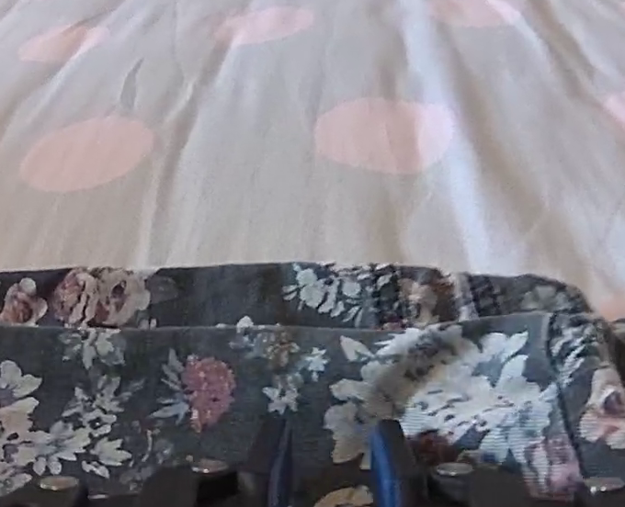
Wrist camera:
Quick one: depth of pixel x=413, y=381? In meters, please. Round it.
About 0.17 meters.

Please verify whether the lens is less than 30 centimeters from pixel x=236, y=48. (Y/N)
N

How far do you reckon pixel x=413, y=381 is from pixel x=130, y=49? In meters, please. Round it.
0.33 meters or so.

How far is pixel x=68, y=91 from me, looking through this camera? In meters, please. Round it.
Somewhere near 0.38 meters.

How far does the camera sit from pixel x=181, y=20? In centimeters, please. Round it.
Approximately 45 centimeters.

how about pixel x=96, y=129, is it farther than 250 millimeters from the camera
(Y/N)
Y

